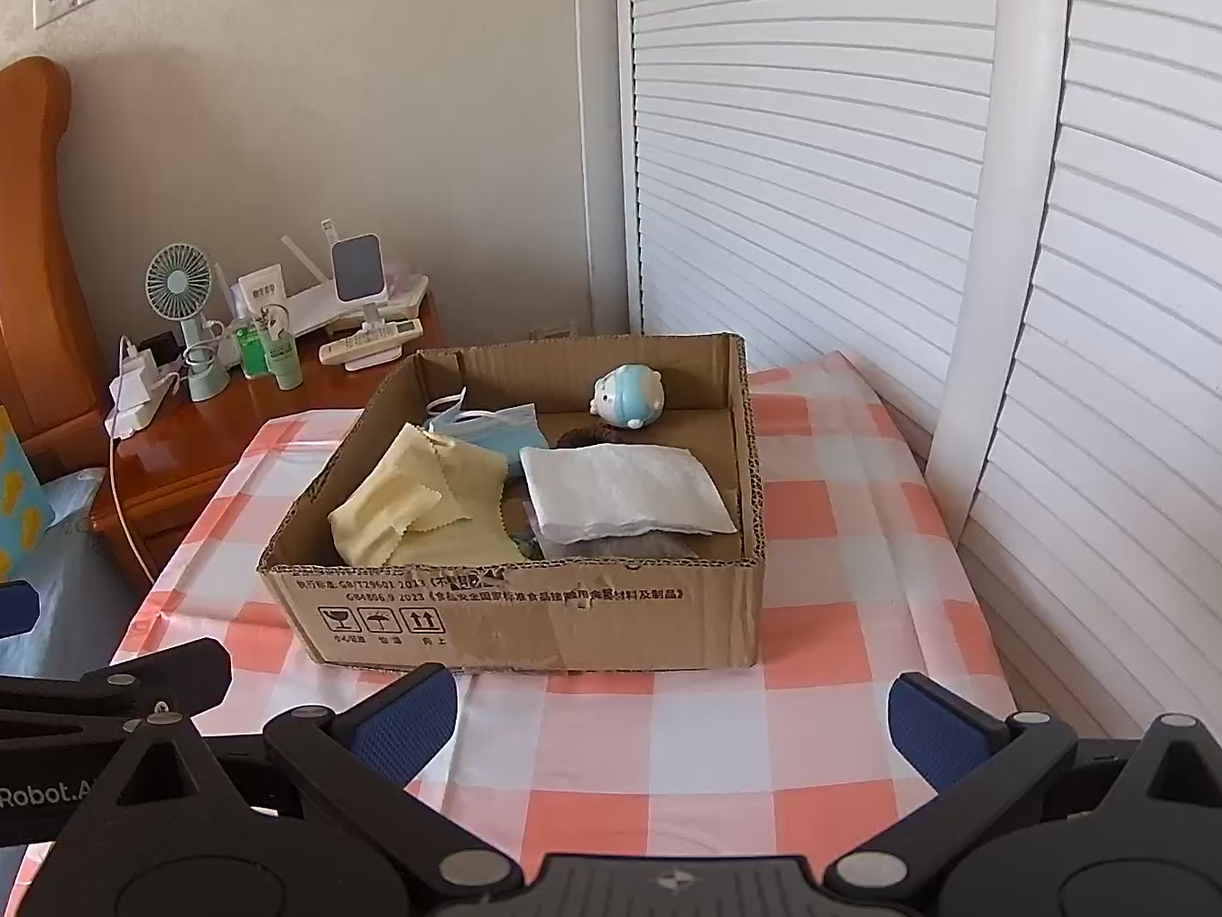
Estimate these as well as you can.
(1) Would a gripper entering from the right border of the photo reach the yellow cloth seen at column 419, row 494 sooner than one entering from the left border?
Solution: no
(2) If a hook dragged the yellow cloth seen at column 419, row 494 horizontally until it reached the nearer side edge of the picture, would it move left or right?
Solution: left
